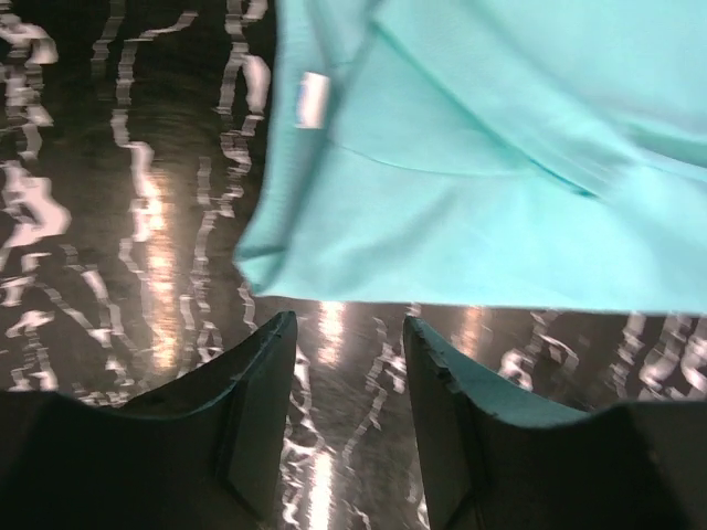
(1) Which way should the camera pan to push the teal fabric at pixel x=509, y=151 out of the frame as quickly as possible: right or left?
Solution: left
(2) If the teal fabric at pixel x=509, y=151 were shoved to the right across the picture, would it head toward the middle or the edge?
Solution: the edge
